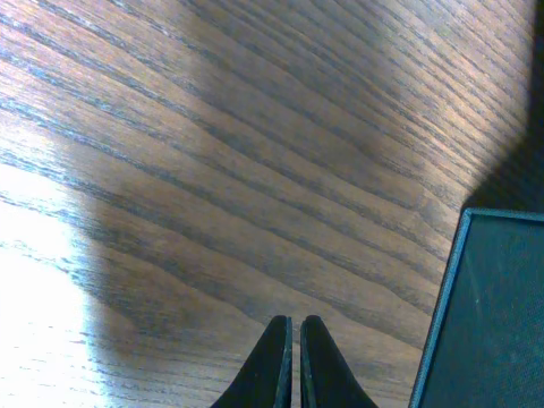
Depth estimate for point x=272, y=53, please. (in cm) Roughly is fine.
Roughly 12 cm
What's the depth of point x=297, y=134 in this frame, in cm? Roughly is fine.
Roughly 13 cm
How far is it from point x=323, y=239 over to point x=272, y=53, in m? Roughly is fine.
Roughly 0.07 m
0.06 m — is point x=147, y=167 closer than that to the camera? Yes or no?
No
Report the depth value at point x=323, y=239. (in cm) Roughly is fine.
Roughly 13 cm
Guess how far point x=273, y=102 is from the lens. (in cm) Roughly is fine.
Roughly 12 cm
